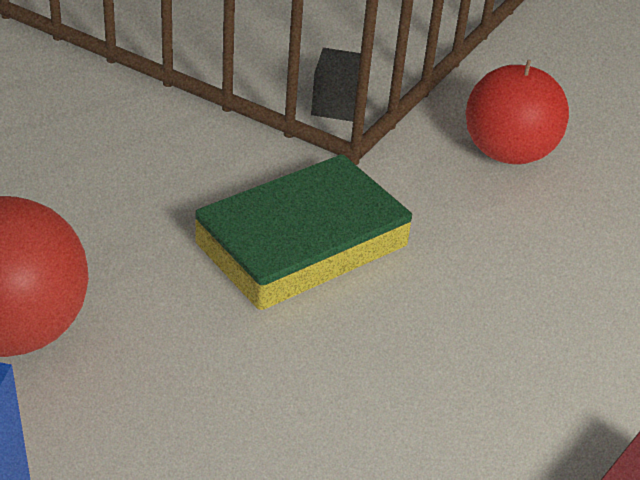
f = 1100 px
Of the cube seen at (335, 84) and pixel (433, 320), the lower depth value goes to pixel (433, 320).
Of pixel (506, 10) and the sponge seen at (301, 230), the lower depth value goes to the sponge seen at (301, 230).
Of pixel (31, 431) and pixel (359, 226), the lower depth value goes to pixel (31, 431).
